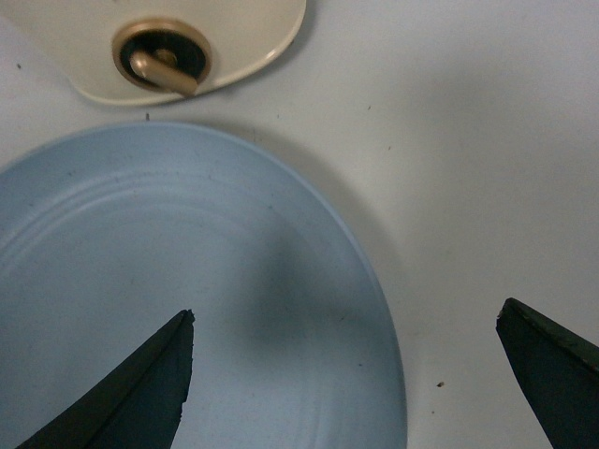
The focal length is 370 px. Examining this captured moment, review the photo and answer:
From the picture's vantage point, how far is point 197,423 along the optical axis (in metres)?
0.15

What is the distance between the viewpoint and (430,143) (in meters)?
0.17

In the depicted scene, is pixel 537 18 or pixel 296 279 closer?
pixel 296 279

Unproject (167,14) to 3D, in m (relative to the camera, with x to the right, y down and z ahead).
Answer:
(-0.049, -0.079, 0.136)

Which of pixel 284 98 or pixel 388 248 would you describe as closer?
pixel 388 248

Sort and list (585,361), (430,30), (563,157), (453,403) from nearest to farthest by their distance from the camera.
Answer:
(585,361), (453,403), (563,157), (430,30)

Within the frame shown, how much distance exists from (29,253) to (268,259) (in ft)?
0.38

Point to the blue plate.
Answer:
(186, 281)

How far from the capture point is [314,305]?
150 millimetres

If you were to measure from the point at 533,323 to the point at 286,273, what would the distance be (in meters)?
0.09

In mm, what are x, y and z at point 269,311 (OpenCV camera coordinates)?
(-13, 34, 155)

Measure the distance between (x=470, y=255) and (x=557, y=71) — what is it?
0.10m

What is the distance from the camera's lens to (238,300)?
0.16 meters

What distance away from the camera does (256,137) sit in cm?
18.5

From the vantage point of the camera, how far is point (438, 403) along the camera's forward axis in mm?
146

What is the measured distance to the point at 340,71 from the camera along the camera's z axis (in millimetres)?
189

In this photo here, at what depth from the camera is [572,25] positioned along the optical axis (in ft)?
0.59

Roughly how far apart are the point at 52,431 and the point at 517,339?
100 millimetres
